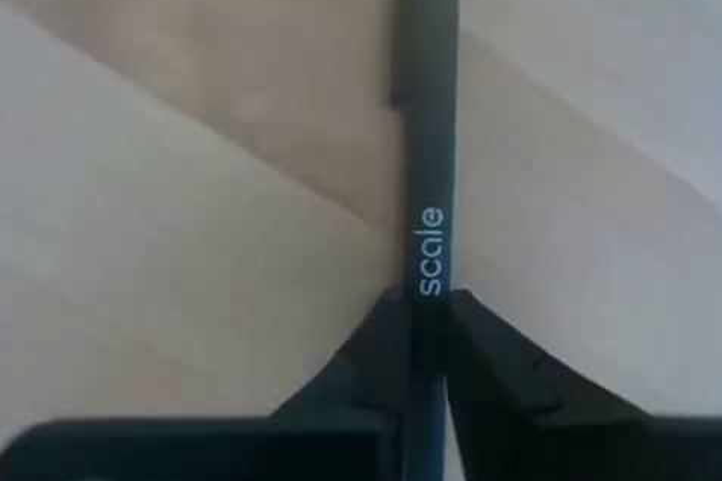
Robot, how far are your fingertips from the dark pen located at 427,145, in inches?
Approximately 1.6 in.
